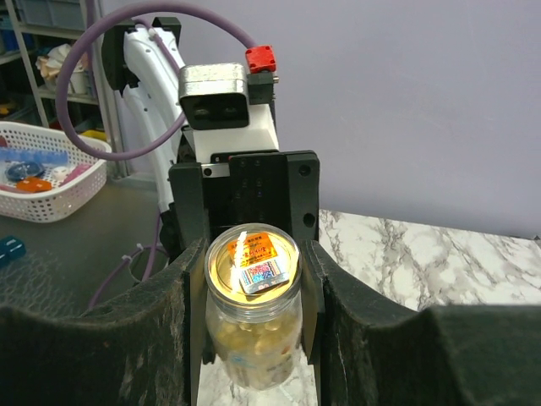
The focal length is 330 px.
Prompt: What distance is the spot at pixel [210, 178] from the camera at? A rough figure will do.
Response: 24 cm

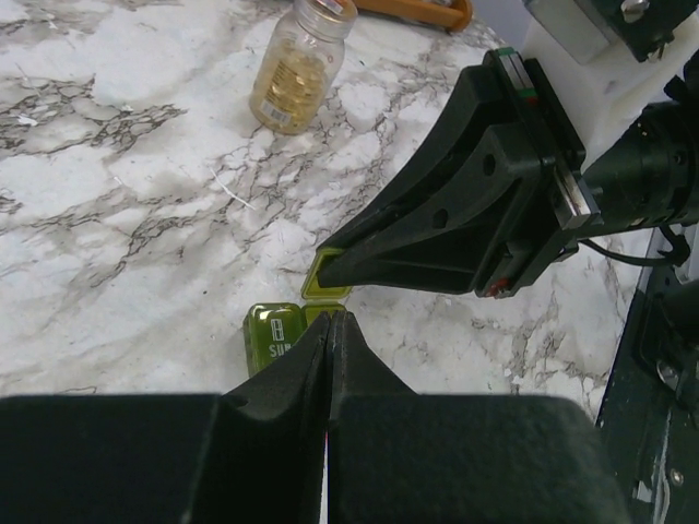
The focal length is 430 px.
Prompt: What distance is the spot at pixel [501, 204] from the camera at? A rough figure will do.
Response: 16 cm

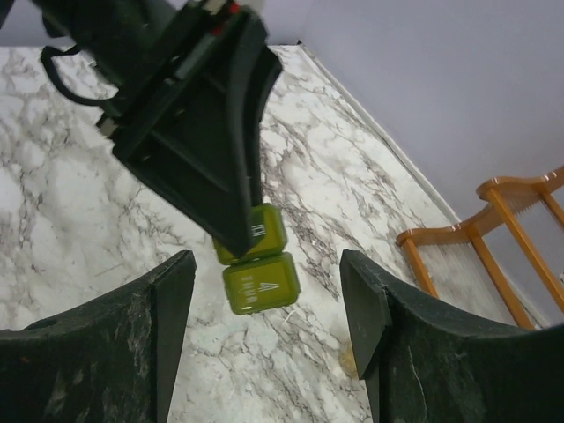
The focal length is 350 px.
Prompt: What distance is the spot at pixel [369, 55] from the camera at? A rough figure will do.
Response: 73 cm

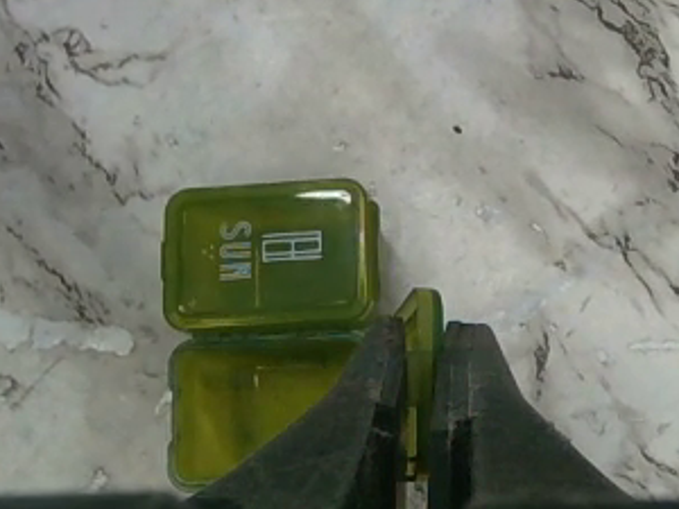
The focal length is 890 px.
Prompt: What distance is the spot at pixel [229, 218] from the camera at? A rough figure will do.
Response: 18 cm

